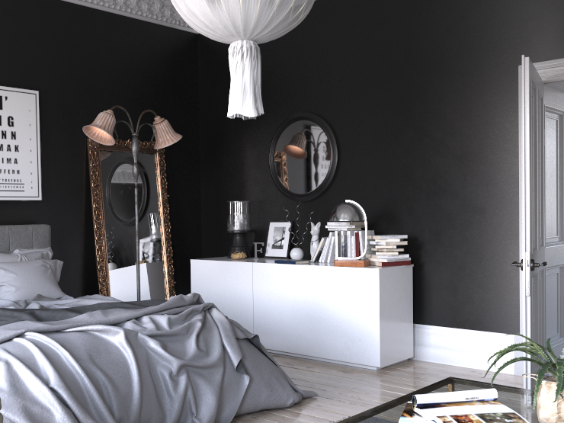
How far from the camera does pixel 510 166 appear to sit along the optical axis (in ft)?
18.5

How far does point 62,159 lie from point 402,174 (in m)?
3.34

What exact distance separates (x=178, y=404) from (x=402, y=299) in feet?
8.49

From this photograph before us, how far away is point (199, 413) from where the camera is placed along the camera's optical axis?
415 cm

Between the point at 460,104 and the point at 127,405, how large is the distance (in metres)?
3.80

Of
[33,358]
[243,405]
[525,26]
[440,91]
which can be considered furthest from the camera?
[440,91]

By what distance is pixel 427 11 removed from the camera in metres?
6.12

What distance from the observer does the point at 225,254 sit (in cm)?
786

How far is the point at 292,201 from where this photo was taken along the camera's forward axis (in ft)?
23.6

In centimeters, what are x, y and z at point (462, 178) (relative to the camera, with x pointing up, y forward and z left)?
(28, 592, -156)

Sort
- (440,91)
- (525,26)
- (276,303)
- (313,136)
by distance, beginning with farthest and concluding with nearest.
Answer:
(313,136) > (276,303) > (440,91) > (525,26)

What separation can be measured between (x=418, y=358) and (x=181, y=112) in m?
3.90

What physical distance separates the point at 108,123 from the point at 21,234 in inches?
51.3

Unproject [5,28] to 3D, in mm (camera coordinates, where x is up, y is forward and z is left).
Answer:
(1705, 6311, 2577)

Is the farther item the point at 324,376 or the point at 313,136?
the point at 313,136

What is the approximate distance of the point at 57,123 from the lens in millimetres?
6695

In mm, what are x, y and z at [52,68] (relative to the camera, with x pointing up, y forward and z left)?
(1405, 6673, 2260)

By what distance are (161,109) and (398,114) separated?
2822mm

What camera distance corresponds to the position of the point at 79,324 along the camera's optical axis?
4108 millimetres

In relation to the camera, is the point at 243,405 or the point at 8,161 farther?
the point at 8,161

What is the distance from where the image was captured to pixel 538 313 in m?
4.91

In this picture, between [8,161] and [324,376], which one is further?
[8,161]

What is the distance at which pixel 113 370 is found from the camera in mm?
3868
